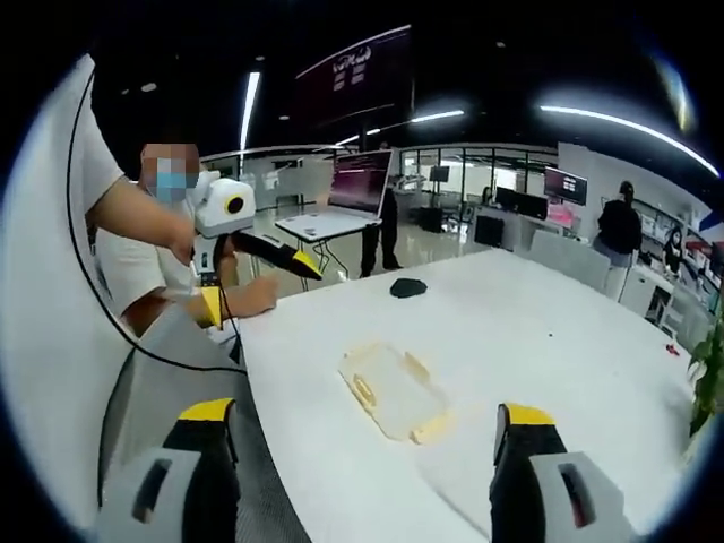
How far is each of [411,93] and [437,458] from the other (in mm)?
762

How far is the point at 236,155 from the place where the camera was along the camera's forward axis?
13.611ft

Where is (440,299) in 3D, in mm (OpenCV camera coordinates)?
(202, 29, 598)

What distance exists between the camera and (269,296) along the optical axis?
0.56 meters

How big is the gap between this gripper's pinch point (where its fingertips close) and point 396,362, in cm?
27.7

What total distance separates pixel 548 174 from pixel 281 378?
3301mm

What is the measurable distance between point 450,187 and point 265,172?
4.04 metres

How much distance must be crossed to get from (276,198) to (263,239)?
4982 mm

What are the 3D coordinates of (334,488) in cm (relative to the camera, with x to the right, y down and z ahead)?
(-3.2, 22.4, 19.6)

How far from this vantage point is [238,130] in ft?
10.99

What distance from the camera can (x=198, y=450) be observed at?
5.4 cm

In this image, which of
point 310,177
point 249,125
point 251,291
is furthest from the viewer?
point 310,177

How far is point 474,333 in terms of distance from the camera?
1.512 feet

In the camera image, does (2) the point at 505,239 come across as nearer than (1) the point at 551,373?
No

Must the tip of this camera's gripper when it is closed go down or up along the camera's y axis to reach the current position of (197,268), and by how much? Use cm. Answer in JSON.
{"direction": "up", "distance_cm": 7.8}

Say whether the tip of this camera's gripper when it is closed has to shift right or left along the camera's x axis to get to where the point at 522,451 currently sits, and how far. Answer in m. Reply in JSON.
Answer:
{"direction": "right", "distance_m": 0.044}

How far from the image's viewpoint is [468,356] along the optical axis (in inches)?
15.64

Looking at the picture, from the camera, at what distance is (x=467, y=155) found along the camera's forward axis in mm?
4184

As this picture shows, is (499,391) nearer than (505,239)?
Yes

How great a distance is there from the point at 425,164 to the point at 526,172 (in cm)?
228.7

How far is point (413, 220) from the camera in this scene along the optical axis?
499.5 cm

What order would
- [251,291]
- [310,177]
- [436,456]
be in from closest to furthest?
[436,456] < [251,291] < [310,177]

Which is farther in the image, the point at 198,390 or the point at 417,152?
the point at 417,152

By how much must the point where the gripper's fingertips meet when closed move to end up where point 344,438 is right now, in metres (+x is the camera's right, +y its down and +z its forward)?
(-0.035, 0.137, 0.134)

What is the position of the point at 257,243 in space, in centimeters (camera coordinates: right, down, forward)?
(-14.6, -6.2, 30.4)

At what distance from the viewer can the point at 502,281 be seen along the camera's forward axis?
0.71 meters

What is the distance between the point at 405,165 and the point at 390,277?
520.5 centimetres
